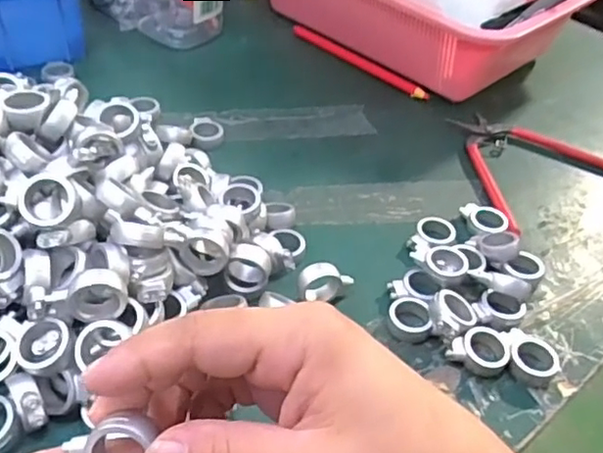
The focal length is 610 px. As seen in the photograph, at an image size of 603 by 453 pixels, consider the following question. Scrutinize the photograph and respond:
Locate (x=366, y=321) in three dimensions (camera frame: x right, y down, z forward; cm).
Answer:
(3.7, 5.4, 34.6)

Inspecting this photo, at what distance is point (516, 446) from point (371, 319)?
9.8 cm

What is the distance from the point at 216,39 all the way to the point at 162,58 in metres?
0.059

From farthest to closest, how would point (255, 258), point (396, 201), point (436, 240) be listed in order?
point (396, 201) > point (436, 240) > point (255, 258)

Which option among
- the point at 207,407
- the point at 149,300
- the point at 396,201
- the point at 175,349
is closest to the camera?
the point at 175,349

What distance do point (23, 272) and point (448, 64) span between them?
37.0 centimetres

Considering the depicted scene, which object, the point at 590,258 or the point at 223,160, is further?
the point at 223,160

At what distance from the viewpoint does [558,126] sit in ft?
1.737

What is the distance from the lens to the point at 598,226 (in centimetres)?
42.6

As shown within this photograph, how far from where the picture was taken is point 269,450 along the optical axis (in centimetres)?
18.6

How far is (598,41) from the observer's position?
0.655 metres

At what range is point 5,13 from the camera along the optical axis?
47.3 centimetres

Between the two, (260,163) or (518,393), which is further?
(260,163)

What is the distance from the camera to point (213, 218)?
0.339 meters

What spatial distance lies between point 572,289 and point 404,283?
109mm

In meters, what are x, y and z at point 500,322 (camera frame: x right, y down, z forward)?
(0.113, 0.054, 0.343)

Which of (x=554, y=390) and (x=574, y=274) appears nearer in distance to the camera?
(x=554, y=390)

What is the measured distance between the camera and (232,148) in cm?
45.2

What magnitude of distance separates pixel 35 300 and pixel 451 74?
37.4cm

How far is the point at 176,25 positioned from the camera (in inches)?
23.05

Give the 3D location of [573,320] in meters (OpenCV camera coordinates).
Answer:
(0.160, 0.055, 0.357)

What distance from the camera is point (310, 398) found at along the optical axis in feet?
0.624

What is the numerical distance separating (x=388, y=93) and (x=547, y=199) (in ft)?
0.558
